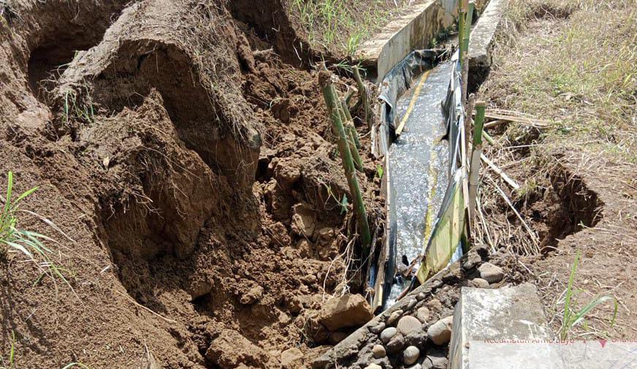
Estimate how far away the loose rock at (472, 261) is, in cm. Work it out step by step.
Endpoints: (462, 261), (481, 261)
Physical size: about 10.5 cm
Size in pixels = 481 - 462 = 19 px
Focal length: about 550 px
Depth = focal length * physical size / size in pixels = 550 * 10.5 / 19 = 303.9 cm
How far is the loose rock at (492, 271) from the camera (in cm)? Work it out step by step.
Endpoints: (478, 267), (502, 279)
Physical size: about 14.4 cm
Size in pixels = sqrt((502 - 478)^2 + (279 - 267)^2) = 27 px
Depth = focal length * physical size / size in pixels = 550 * 14.4 / 27 = 293.3 cm
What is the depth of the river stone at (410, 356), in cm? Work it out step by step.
Endpoints: (411, 345), (411, 365)
Physical size: about 9.6 cm
Size in pixels = 365 - 345 = 20 px
Depth = focal length * physical size / size in pixels = 550 * 9.6 / 20 = 264.0 cm
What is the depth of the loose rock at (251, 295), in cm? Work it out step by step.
Endpoints: (242, 304), (262, 287)
Physical size: about 15.6 cm
Size in pixels = sqrt((262 - 242)^2 + (304 - 287)^2) = 26 px
Depth = focal length * physical size / size in pixels = 550 * 15.6 / 26 = 330.0 cm
